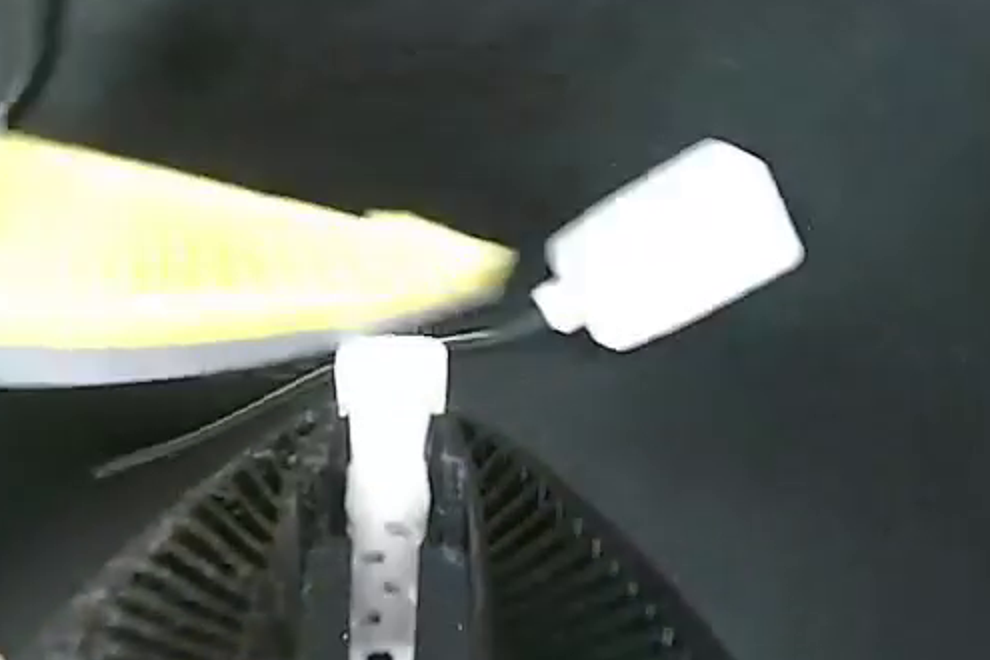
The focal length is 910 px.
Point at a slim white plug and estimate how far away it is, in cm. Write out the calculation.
Position in the image: (391, 509)
Opposite edges: (391, 337), (391, 657)
Size in the image = 657 - 337 = 320 px
Physical size ≈ 4.6 cm
Distance = focal length · physical size / size in the image = 910 · 4.6 / 320 = 13.1 cm
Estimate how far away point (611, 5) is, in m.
0.208
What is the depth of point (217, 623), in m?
0.091
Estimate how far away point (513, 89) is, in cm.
21.4
